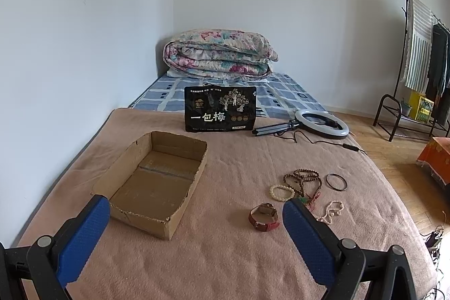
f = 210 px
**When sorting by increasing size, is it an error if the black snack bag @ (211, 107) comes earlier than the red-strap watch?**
yes

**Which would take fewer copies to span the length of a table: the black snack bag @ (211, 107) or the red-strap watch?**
the black snack bag

